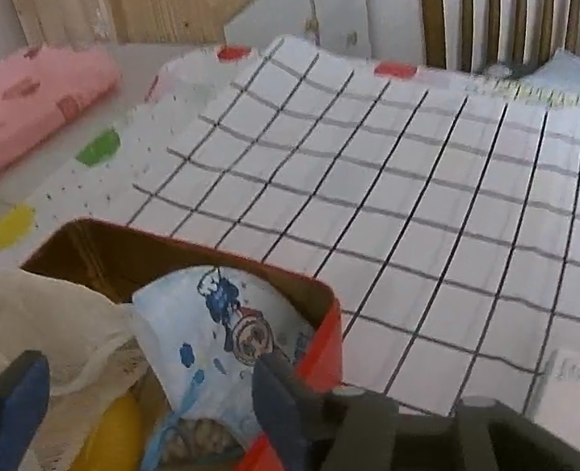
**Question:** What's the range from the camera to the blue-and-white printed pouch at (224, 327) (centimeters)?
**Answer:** roughly 27.9 centimeters

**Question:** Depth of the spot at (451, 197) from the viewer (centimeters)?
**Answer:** roughly 43.4 centimeters

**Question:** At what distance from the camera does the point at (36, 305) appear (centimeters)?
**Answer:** roughly 25.4 centimeters

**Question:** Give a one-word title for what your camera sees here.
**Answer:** Box

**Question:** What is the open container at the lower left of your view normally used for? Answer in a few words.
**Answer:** Holding or storing things

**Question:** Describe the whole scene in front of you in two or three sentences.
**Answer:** An open box with a red outer side sits on a white cloth with a dark grid pattern, and it holds a pale wrapping with blue printed figures, an off-white crumpled material and something yellow. Dark gripper parts show along the bottom edge. A pinkish-red item lies at the upper left, and a white object is partly visible at the right edge.

